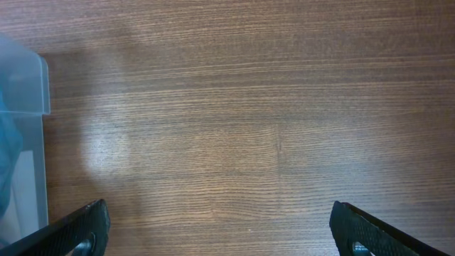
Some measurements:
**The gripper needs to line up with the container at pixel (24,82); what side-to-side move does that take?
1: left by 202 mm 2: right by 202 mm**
1

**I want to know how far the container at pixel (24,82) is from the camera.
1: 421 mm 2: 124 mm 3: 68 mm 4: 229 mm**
4

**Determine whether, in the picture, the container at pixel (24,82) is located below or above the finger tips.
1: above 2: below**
1

